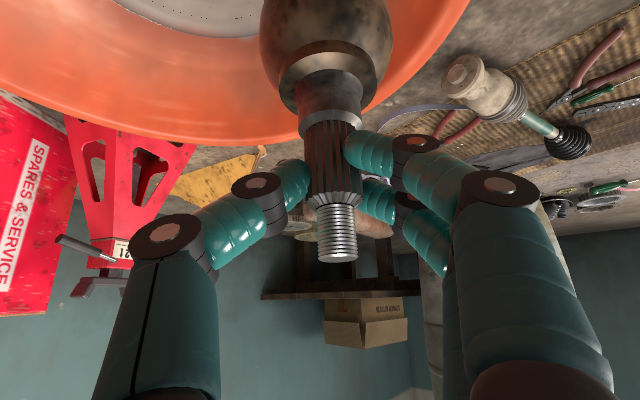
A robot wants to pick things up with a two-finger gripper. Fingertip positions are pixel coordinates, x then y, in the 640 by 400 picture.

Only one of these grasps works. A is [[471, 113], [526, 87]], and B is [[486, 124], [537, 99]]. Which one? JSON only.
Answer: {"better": "A", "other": "off_balance"}

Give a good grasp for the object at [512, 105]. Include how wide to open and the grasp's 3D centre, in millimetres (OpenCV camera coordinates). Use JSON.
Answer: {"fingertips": [[460, 105], [514, 72]], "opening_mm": 87, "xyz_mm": [257, -171, 455]}

